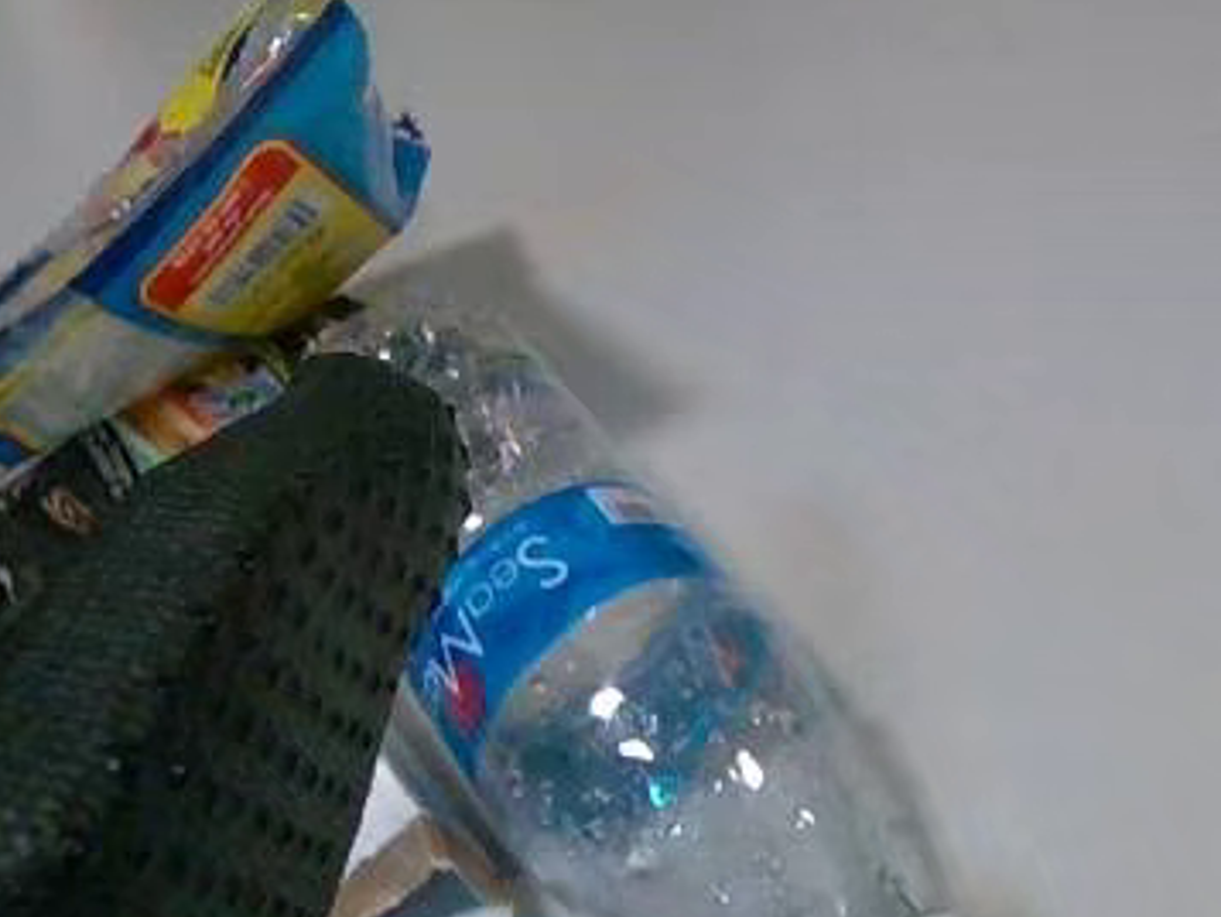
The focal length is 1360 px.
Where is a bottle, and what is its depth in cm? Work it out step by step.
Position in the image: (651, 747)
Edges: (507, 845), (763, 617)
Size in the image = sqrt((763 - 507)^2 + (845 - 617)^2) = 343 px
True size ≈ 4.7 cm
Depth = focal length * true size / size in the image = 1360 * 4.7 / 343 = 18.6 cm
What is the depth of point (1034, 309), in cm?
32.0
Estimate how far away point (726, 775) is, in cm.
17.8
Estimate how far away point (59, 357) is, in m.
0.247
